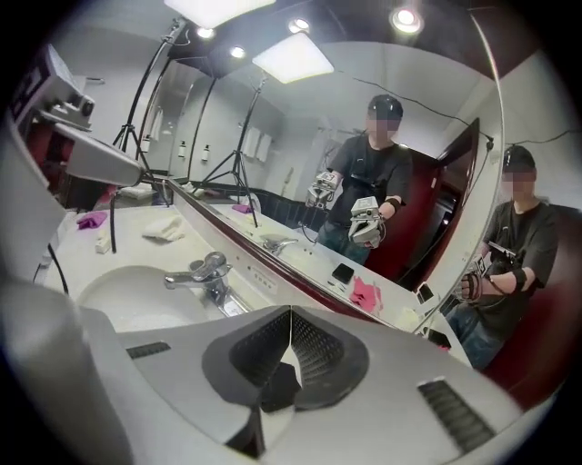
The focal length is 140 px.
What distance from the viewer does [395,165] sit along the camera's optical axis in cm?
56.9

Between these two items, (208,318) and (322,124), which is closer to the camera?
(208,318)

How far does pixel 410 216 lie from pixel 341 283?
1.142m

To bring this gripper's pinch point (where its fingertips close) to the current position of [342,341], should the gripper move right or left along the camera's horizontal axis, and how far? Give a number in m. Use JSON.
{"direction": "right", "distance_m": 0.030}

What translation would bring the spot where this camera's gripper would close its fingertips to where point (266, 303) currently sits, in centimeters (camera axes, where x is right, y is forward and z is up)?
(-6.3, 24.2, -13.5)

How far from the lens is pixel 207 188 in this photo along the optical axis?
135.3 cm

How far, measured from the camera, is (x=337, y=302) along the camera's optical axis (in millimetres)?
257

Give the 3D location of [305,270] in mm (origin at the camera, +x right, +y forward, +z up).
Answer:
(54, 565, -148)

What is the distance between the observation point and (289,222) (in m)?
2.137

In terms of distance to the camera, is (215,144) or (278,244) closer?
(278,244)

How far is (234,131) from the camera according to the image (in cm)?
124.8

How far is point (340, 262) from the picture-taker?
2.409 feet

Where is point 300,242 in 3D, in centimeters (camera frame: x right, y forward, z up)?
(4.9, 82.2, -4.6)

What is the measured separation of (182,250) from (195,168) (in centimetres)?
119.6

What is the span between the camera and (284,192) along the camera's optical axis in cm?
193.1

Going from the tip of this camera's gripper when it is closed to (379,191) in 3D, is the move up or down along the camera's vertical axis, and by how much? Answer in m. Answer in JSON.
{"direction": "up", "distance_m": 0.297}

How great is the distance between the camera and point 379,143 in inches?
21.76

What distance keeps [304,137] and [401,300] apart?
6.645ft

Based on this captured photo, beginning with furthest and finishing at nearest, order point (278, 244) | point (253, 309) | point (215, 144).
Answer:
point (215, 144) > point (278, 244) > point (253, 309)

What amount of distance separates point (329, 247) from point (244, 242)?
70.5 cm

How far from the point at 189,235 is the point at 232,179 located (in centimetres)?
132.1

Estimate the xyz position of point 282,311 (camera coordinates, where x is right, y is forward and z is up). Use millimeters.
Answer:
(-8, 95, -57)

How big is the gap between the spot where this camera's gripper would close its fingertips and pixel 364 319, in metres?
0.229

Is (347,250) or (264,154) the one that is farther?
(264,154)

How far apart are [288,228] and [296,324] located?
0.916 metres

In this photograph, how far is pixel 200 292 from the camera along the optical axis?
302 millimetres

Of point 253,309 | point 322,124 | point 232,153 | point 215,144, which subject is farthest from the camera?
point 322,124
